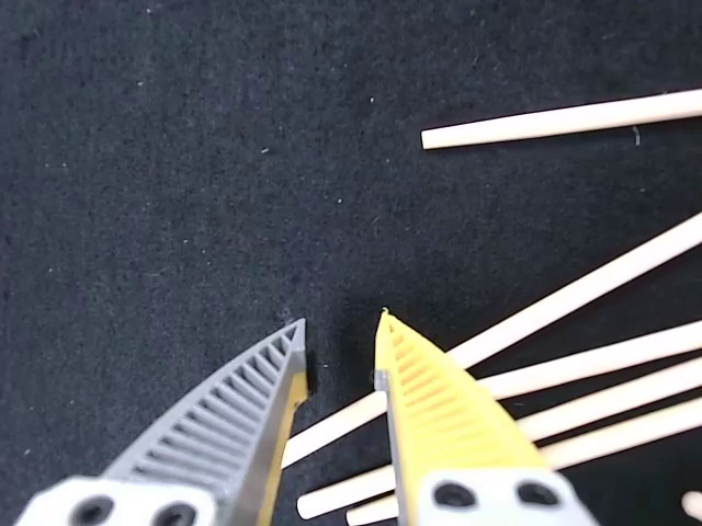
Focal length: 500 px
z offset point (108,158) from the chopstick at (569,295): 2.4 cm.
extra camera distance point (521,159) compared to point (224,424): 3.6 cm.
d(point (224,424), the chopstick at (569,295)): 8.7 cm.
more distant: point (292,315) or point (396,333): Point (292,315).
